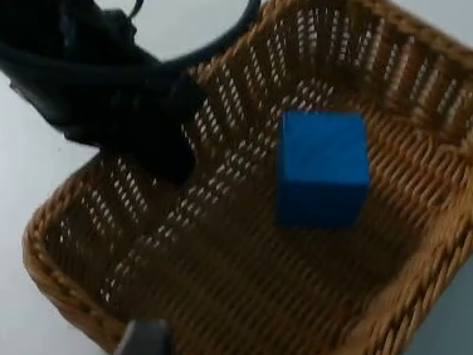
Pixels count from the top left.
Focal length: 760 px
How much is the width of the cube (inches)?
2.3 inches

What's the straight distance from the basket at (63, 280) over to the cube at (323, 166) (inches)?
6.9 inches

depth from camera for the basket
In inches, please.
16.9 inches

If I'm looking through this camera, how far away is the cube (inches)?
18.8 inches

